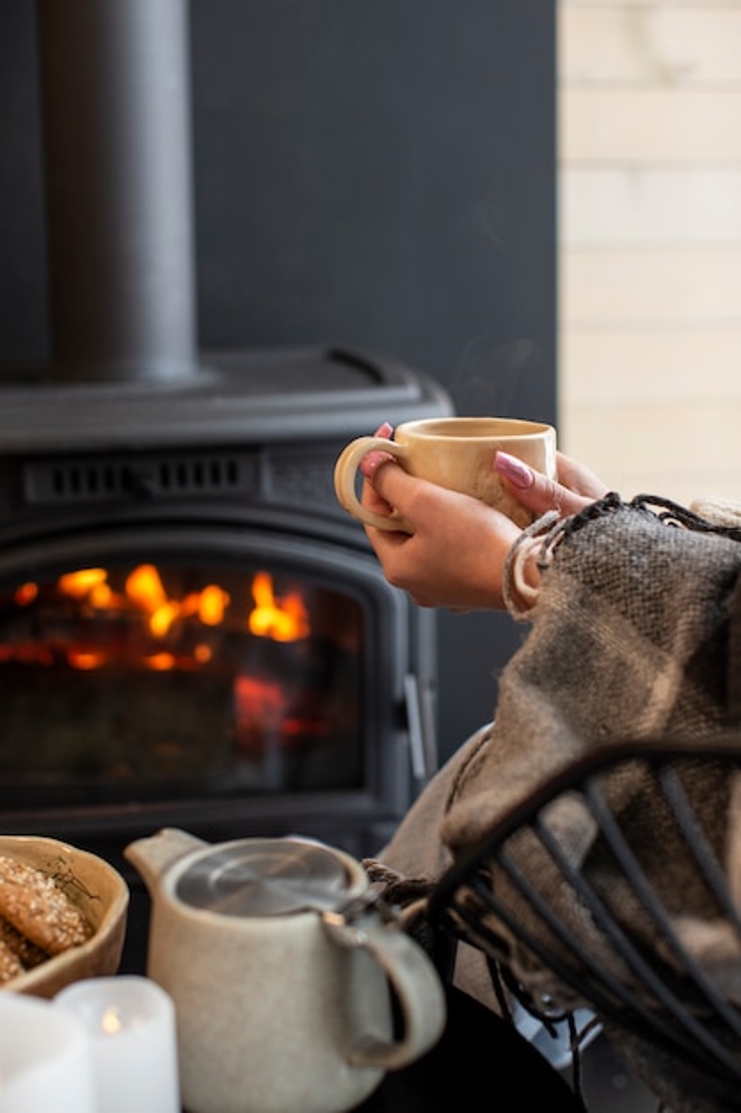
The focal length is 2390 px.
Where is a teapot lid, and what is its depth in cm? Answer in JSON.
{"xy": [265, 879], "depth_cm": 108.6}
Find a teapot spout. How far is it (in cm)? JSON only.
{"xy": [160, 854], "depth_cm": 110.8}
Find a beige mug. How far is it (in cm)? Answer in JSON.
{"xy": [450, 461], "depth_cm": 133.8}
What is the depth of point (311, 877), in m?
1.09
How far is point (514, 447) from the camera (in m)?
1.32
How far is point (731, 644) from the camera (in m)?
1.12
